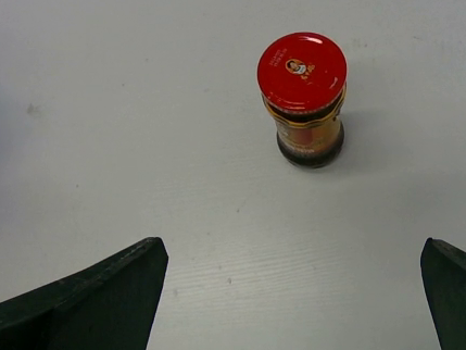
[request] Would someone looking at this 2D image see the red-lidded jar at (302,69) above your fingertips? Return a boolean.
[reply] True
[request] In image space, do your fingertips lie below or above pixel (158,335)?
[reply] Above
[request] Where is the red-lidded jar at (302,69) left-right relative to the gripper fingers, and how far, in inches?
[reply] 0.3 inches right
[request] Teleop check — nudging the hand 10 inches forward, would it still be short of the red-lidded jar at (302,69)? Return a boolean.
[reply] False
